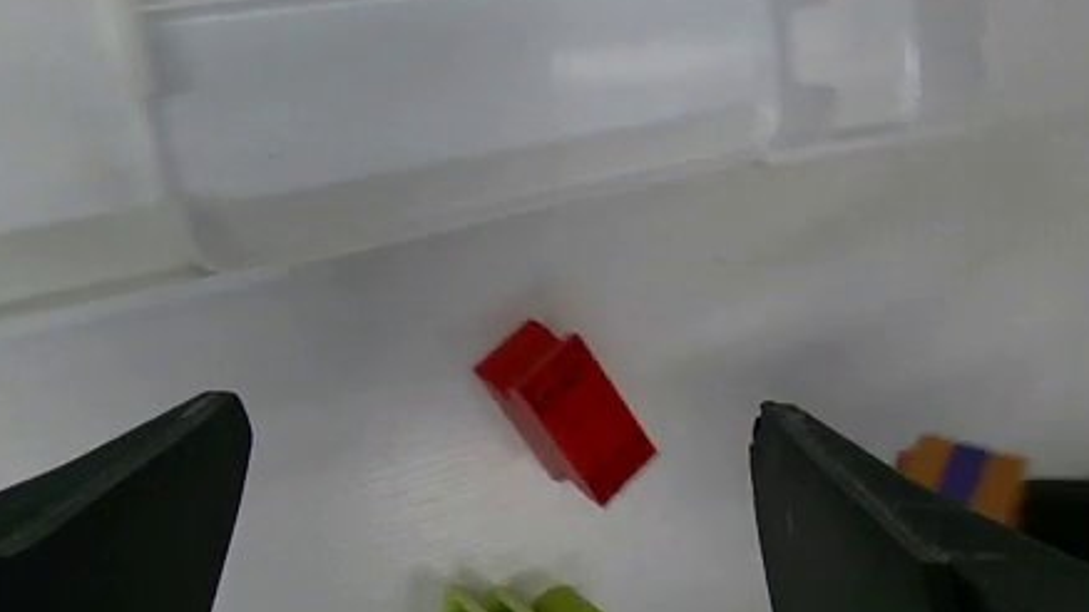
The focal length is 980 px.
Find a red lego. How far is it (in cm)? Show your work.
Position in the image: (565, 414)
Opposite edges: (512, 334), (623, 487)
Span in the image = √((623 - 512)² + (487 - 334)²) = 189 px
Actual span ≈ 7.2 cm
Distance from the camera = focal length × actual span / span in the image = 980 × 7.2 / 189 = 37.3 cm
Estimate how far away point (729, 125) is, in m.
0.418
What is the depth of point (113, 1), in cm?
29.8
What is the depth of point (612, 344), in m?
0.408
